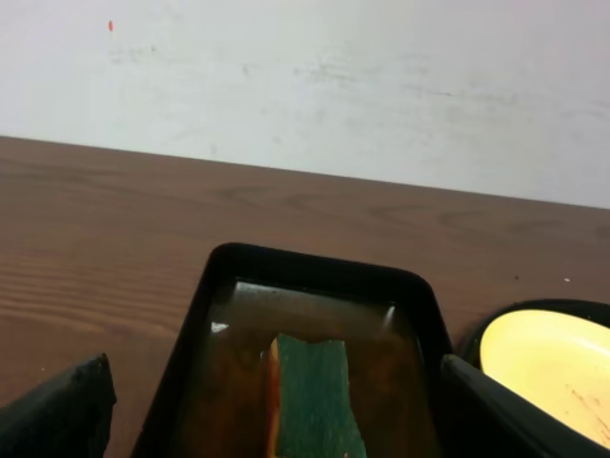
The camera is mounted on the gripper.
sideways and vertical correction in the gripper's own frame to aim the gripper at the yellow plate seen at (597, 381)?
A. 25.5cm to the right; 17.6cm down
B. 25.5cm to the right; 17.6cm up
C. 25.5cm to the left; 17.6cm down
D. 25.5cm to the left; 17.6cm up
A.
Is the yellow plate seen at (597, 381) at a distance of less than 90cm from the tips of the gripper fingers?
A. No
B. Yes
B.
